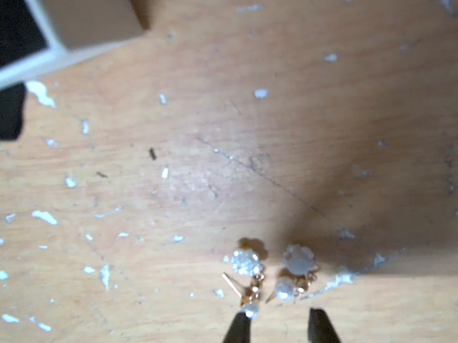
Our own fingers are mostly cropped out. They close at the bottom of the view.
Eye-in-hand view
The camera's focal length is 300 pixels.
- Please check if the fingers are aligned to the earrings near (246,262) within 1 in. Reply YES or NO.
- YES
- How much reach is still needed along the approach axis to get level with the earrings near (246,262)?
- Around 1.8 cm to go.
